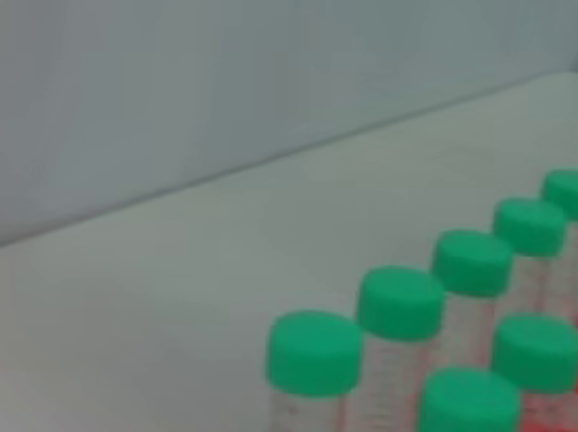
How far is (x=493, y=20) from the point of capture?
2.847ft

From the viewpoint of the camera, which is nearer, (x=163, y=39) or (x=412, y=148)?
(x=163, y=39)

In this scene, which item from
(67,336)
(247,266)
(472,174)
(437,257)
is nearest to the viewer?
(437,257)

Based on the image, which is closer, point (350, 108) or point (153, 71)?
point (153, 71)

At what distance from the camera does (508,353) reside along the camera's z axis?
1.016 feet

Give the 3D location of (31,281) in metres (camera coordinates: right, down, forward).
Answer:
(-0.110, 0.028, 0.565)

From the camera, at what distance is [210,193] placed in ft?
2.237

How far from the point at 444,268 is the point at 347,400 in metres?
0.065

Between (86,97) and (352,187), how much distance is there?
0.177 m

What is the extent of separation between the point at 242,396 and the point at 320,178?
24.5 cm

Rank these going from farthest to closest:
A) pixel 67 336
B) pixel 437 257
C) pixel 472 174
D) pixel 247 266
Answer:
1. pixel 472 174
2. pixel 247 266
3. pixel 67 336
4. pixel 437 257

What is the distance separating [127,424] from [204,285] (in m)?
0.119

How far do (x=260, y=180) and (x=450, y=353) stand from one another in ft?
1.172

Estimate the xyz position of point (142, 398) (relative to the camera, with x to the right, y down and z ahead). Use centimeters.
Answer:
(-5.4, 6.7, 48.7)

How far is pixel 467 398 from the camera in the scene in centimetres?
27.8

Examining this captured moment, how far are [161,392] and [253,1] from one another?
0.245 metres

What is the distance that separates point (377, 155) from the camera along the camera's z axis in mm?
768

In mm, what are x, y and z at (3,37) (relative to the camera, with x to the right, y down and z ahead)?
(-118, -74, 545)

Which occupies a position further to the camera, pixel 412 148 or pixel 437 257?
pixel 412 148

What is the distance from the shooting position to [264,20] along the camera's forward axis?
0.676 meters

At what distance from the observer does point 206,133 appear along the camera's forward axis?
2.207ft

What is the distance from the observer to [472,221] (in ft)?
2.255

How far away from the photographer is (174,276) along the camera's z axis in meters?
0.586
